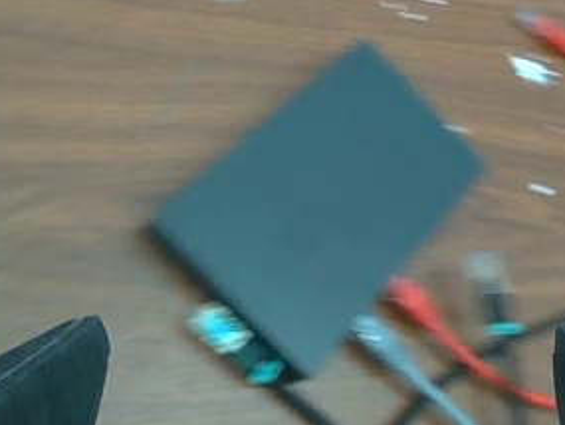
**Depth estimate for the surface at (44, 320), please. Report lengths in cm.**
Approximately 33.8 cm.

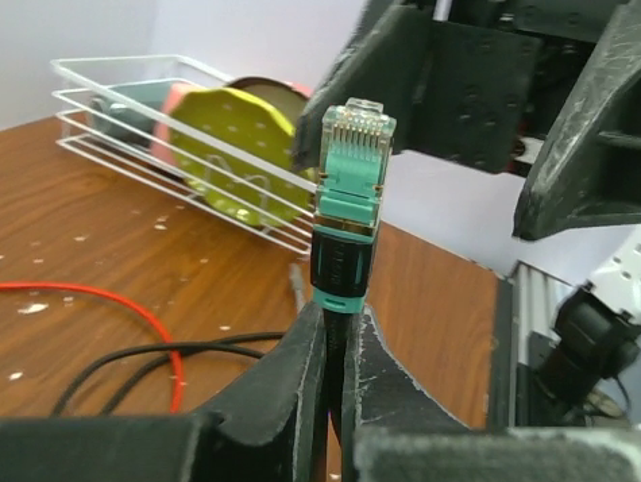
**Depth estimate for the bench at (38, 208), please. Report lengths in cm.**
Approximately 61.8 cm.

